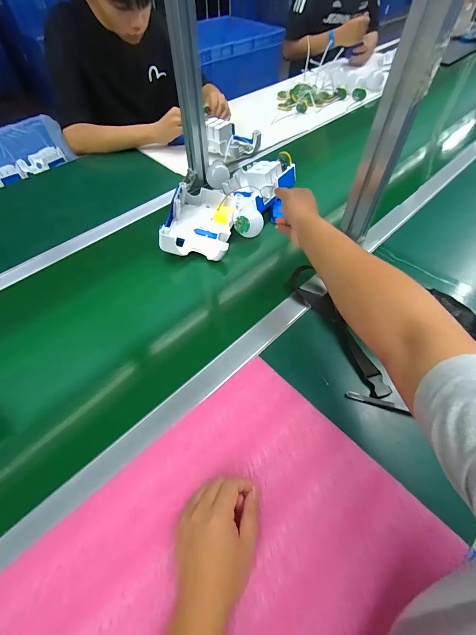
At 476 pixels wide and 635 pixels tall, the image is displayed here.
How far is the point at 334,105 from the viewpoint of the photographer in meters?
1.094

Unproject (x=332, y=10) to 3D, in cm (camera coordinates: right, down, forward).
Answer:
(39.9, -128.9, 125.6)

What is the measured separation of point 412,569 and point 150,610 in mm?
272

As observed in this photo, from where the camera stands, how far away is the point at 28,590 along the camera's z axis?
30.9cm

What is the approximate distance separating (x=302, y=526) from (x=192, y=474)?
0.470 ft

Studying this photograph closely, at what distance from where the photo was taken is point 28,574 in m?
0.316

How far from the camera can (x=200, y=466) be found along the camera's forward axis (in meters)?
0.388

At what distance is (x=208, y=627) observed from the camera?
0.856 ft

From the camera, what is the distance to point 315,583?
1.025 ft

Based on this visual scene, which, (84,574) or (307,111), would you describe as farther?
(307,111)

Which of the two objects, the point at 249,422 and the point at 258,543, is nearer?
the point at 258,543

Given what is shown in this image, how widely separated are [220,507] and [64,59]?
1.143m

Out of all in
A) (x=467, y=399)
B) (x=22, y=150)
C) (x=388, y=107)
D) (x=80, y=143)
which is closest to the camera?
(x=467, y=399)

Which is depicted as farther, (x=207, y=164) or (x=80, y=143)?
(x=80, y=143)

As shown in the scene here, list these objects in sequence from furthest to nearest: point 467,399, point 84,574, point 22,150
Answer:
1. point 22,150
2. point 84,574
3. point 467,399

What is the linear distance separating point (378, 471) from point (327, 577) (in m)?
0.131

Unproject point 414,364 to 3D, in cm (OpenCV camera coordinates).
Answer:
(17.1, 4.5, 28.9)

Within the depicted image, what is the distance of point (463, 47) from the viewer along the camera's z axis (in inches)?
51.10

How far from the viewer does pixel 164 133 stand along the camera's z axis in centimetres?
87.4

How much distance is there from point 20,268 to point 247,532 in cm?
63.4

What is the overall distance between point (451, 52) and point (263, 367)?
1736 mm

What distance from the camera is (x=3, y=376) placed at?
18.86 inches

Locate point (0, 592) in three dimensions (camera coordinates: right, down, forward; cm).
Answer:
(-24.5, 28.3, 30.8)
